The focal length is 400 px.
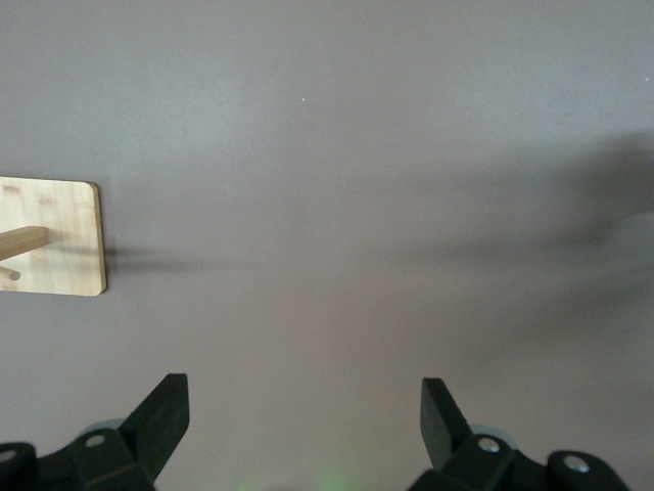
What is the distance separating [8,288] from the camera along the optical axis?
21.64 inches

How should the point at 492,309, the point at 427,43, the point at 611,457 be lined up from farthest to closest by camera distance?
the point at 611,457
the point at 492,309
the point at 427,43

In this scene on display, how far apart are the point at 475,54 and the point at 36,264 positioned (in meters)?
0.644

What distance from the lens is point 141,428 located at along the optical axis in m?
0.114

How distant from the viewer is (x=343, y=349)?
587 millimetres

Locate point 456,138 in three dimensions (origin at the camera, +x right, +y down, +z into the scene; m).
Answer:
(0.163, -0.144, 0.512)

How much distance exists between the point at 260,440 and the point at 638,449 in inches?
23.86

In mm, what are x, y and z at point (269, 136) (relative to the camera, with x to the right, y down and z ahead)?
(-79, -146, 510)

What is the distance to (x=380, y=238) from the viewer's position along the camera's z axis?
0.545 meters

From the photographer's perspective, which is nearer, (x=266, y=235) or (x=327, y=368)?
(x=266, y=235)

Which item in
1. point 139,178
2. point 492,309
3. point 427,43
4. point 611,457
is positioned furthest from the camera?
point 611,457

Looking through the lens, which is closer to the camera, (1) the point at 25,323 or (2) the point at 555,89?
(2) the point at 555,89

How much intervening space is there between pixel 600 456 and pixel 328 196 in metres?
0.607

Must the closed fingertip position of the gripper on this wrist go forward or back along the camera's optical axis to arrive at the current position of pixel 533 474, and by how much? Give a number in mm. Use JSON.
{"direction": "back", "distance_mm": 64}

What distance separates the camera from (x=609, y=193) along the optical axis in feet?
1.738

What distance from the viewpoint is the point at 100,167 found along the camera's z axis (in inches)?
20.43

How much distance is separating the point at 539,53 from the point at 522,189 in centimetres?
16.8

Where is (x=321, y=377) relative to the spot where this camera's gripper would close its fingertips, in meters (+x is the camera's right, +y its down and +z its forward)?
(-0.003, 0.131, 0.434)

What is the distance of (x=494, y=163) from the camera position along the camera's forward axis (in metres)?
0.519

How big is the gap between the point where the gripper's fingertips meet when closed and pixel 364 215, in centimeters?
39.2

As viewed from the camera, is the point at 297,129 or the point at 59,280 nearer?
the point at 297,129

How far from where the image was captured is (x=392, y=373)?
0.597 meters

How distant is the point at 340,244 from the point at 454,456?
0.449 meters

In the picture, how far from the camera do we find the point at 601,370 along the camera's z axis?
0.597m

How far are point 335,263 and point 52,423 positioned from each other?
0.518 metres

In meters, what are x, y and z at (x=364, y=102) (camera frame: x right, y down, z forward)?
(0.043, -0.186, 0.500)

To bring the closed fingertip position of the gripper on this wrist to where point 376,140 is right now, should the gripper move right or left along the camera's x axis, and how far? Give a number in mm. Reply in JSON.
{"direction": "right", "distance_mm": 70}
